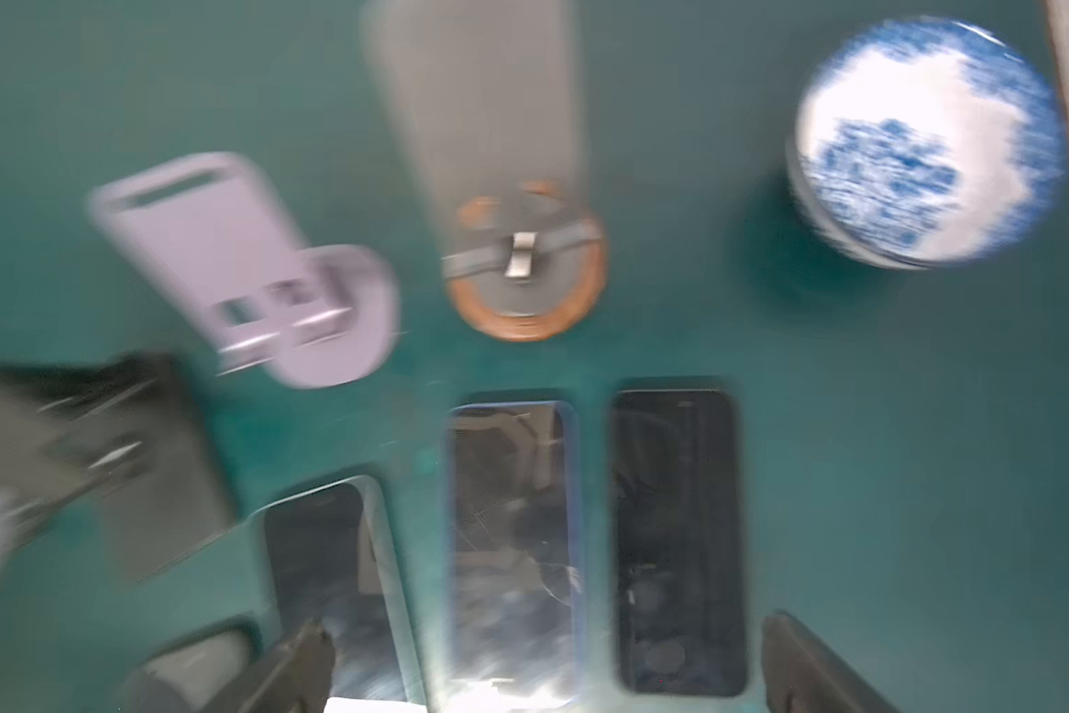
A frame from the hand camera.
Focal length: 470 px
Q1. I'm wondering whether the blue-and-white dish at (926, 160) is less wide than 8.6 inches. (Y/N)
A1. Y

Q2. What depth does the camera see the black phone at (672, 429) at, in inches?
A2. 10.4 inches

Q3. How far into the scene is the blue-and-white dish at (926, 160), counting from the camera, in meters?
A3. 0.255 meters

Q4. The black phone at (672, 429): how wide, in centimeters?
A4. 6.8 centimeters

